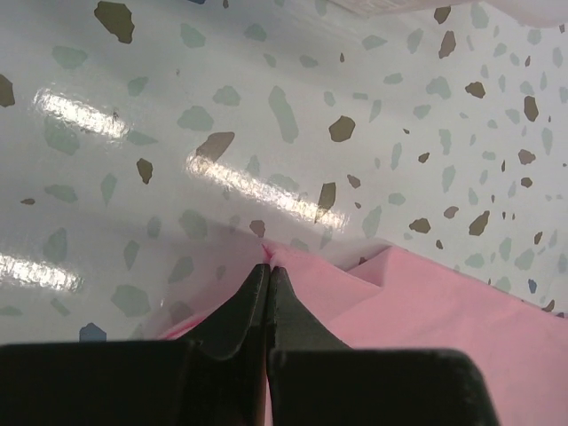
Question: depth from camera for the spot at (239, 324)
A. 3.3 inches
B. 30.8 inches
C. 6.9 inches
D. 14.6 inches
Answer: A

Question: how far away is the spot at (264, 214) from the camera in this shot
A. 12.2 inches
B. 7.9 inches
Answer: B

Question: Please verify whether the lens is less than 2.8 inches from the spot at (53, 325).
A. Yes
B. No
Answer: B

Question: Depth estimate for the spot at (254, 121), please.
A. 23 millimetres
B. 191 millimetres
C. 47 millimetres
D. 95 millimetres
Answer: B

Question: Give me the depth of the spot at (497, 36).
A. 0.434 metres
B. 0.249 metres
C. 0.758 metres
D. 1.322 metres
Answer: B

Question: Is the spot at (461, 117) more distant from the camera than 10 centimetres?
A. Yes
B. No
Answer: A

